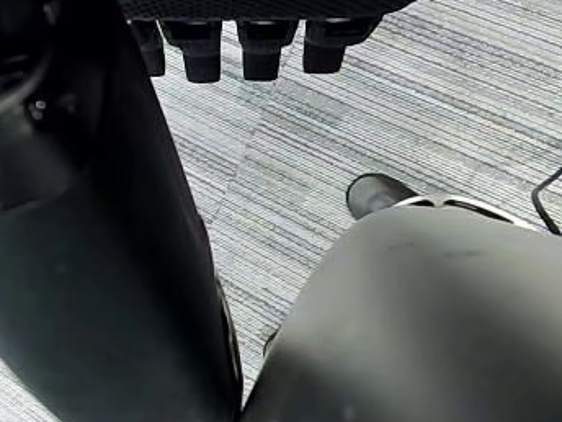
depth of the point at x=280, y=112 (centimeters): 61
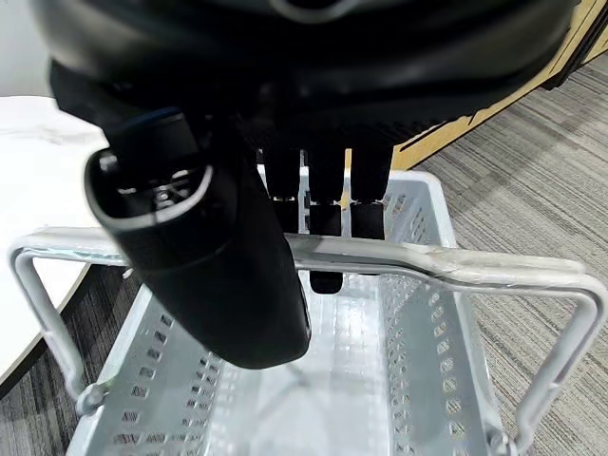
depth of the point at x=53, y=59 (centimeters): 5
